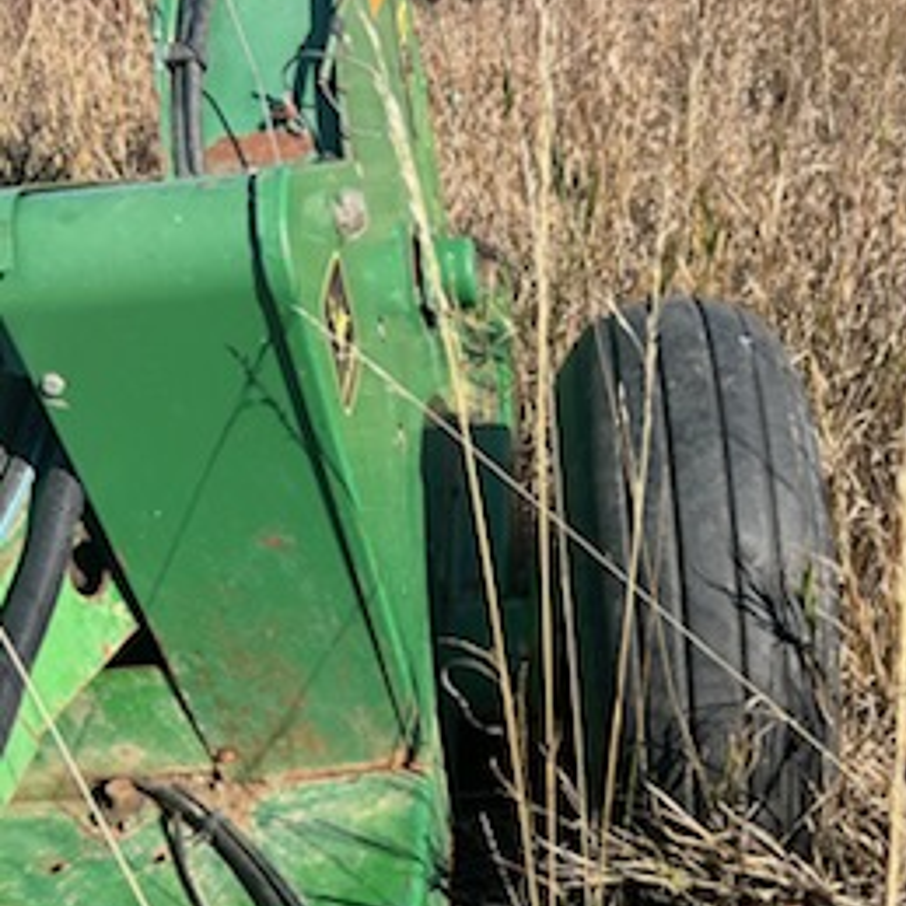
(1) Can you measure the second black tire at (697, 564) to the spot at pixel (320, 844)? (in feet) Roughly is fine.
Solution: Around 2ft
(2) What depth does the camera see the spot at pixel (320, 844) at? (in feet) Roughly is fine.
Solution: Around 10ft
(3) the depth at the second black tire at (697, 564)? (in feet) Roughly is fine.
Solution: Around 10ft
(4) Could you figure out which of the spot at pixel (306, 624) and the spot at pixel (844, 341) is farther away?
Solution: The spot at pixel (844, 341)
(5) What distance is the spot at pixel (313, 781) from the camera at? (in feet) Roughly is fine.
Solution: Around 10ft
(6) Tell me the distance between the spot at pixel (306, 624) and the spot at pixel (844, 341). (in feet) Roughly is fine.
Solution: Around 5ft
